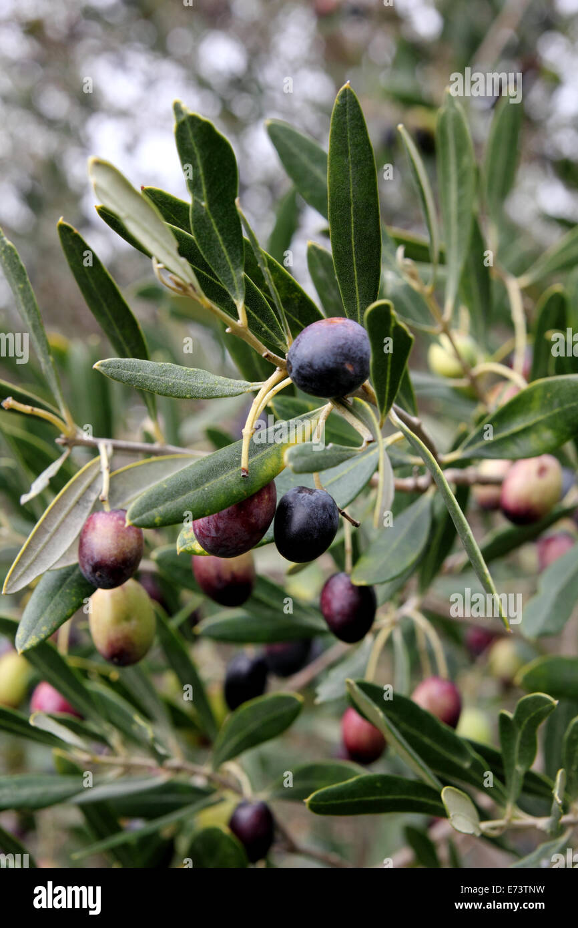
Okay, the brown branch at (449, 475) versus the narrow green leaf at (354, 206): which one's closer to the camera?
From the camera's viewpoint, the closer of the brown branch at (449, 475) and the narrow green leaf at (354, 206) is the narrow green leaf.
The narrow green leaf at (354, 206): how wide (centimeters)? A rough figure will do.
The true width of the narrow green leaf at (354, 206) is 1cm.
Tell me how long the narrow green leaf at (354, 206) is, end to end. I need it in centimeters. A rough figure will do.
The maximum extent of the narrow green leaf at (354, 206) is roughly 5cm.
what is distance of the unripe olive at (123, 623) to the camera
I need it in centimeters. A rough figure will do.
From the lens, the unripe olive at (123, 623) is about 28cm away.
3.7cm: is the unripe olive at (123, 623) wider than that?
No
